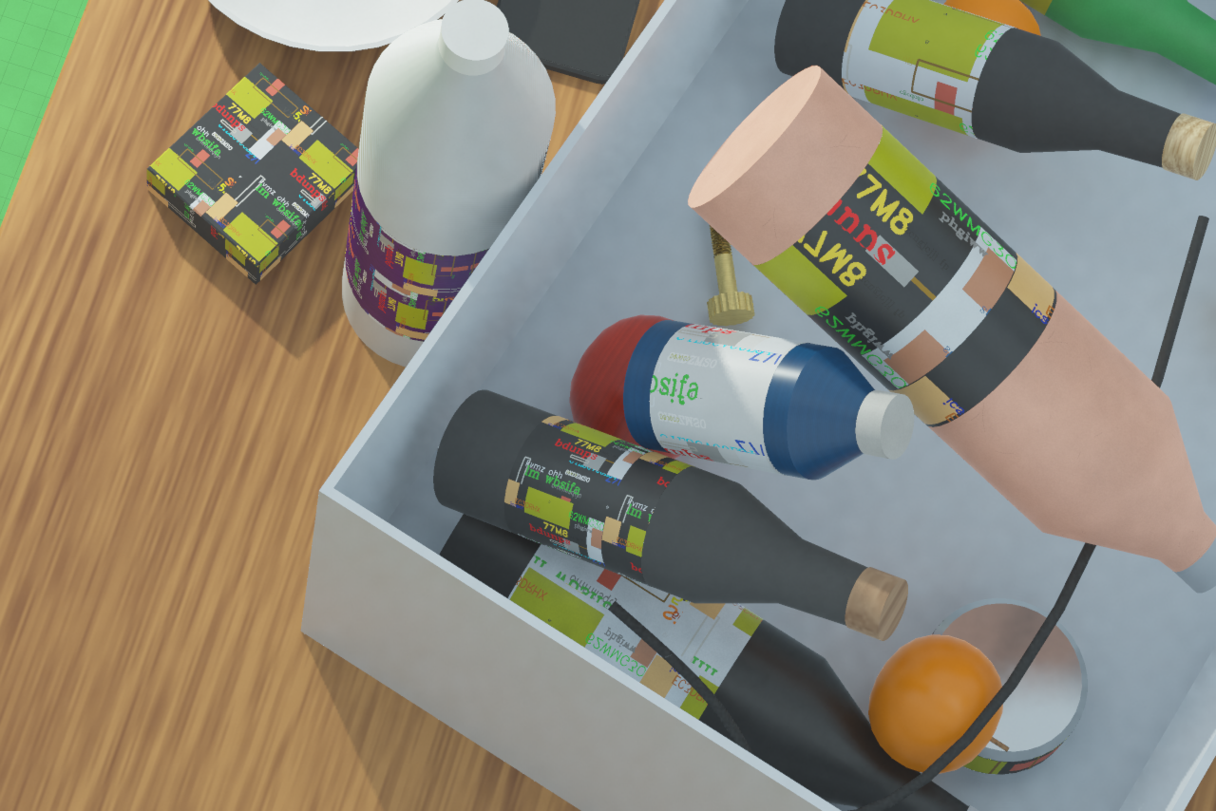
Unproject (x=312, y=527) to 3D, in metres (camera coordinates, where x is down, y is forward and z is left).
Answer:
(0.062, 1.845, 0.150)

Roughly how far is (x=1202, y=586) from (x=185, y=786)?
505mm

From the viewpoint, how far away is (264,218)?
1870 mm

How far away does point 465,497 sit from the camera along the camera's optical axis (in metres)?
1.730

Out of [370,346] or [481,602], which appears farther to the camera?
[370,346]

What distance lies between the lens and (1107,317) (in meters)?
1.933

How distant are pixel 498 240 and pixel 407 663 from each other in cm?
22.8

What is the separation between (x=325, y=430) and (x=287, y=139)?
15.4 centimetres

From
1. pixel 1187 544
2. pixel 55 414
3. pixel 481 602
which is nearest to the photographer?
pixel 481 602

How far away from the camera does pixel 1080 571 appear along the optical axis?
5.771 ft

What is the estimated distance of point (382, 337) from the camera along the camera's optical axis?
185.7 cm

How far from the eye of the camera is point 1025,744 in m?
1.810

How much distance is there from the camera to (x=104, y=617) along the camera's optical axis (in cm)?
181.6

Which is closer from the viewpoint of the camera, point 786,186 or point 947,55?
point 786,186

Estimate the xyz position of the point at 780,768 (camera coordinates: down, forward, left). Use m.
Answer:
(0.176, 1.765, -0.084)

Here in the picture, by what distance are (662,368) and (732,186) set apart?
3.79 inches

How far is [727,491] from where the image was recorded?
5.530 feet
